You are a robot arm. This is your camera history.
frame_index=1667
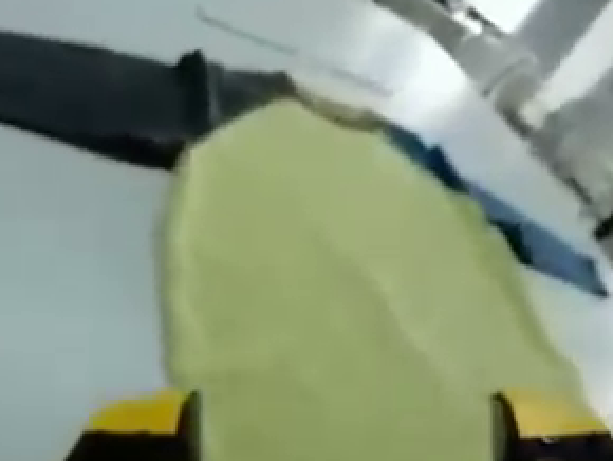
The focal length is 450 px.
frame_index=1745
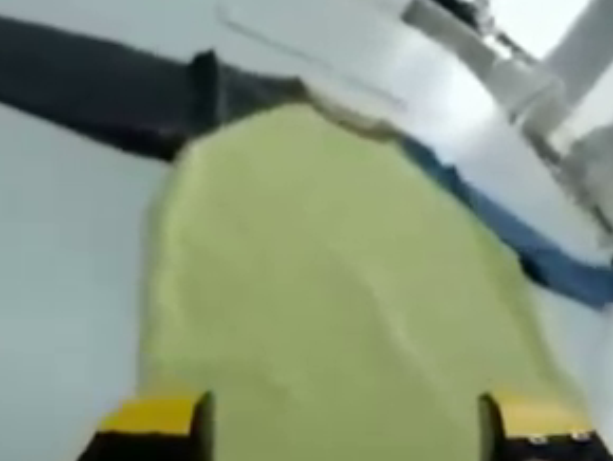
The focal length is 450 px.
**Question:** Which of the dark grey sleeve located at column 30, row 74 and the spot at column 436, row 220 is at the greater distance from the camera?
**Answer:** spot at column 436, row 220

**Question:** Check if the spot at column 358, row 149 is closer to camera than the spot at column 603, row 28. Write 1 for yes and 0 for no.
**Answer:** 1

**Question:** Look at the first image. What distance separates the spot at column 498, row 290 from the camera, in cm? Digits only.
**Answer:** 39.3

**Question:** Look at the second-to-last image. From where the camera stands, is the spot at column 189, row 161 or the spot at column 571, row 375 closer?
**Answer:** spot at column 189, row 161

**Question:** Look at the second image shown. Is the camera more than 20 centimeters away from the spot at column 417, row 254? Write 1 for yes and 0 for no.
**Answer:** 1

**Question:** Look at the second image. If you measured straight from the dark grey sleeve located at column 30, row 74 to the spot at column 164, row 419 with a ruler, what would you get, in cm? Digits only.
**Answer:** 27.4

